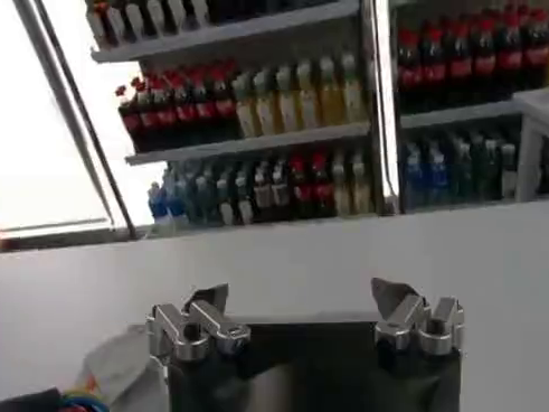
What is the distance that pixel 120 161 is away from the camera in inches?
85.92

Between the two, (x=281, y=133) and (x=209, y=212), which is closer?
(x=281, y=133)

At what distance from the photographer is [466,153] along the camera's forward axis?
116.3cm

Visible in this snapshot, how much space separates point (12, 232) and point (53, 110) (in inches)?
39.93

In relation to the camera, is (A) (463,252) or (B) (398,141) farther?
(B) (398,141)

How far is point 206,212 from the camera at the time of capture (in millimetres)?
1448

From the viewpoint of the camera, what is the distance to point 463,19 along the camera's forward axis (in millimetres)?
1189

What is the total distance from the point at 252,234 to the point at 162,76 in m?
1.06

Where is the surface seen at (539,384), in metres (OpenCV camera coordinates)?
(0.200, 0.134, 0.264)

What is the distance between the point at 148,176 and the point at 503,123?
5.936 feet

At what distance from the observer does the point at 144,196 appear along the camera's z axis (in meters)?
2.26

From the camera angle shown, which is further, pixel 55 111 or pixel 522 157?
pixel 55 111

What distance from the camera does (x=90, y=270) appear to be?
0.55 meters

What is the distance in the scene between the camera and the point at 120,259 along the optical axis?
1.856 ft

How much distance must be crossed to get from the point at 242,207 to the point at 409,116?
668mm

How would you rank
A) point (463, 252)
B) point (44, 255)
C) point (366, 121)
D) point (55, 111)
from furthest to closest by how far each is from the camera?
1. point (55, 111)
2. point (366, 121)
3. point (44, 255)
4. point (463, 252)

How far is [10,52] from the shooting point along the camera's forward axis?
2.01 meters

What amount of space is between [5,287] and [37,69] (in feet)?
6.25

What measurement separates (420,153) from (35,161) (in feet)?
7.30

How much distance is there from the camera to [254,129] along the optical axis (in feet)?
4.20

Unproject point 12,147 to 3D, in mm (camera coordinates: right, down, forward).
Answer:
(-1574, -352, 2295)

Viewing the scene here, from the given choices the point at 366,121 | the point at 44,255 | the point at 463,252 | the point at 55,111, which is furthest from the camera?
the point at 55,111

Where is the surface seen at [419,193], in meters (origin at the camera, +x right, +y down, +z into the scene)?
(0.499, -0.044, 1.246)
